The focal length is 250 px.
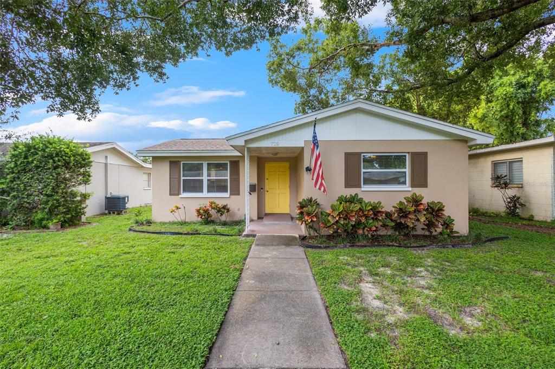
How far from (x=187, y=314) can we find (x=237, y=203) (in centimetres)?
653

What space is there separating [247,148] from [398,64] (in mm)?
10075

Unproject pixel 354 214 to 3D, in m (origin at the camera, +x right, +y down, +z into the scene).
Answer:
(1.90, 0.74, 6.11)

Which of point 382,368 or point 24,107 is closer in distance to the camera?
point 382,368

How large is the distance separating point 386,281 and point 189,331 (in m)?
3.05

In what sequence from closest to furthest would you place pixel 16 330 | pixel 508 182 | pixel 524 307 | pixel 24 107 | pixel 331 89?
pixel 16 330 < pixel 524 307 < pixel 24 107 < pixel 508 182 < pixel 331 89

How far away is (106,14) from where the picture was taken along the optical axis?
5.21 meters

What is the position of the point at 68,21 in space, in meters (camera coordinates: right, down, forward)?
(-3.44, -2.69, 4.07)

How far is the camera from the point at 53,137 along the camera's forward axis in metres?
8.55

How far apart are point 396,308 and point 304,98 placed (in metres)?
12.8

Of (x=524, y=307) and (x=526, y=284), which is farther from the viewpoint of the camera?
(x=526, y=284)

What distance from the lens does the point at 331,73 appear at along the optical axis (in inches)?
524

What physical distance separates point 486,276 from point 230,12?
8.21 meters

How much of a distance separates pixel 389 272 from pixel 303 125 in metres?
4.34

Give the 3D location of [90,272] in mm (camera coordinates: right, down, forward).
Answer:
(-3235, 1526, 4273)

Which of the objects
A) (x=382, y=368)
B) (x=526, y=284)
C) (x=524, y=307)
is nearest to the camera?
(x=382, y=368)

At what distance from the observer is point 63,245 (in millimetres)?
6102

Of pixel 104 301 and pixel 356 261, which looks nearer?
pixel 104 301

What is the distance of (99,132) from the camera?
1664 cm

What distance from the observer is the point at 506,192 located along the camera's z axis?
10570 millimetres

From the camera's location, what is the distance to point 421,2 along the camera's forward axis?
18.7 feet

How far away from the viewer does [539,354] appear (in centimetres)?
234

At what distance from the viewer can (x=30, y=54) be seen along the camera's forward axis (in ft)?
13.7
